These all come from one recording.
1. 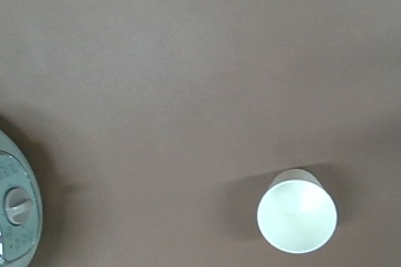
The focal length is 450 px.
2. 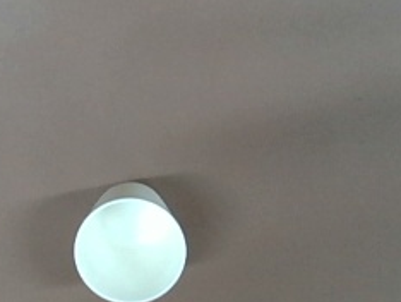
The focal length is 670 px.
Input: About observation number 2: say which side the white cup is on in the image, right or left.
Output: Left
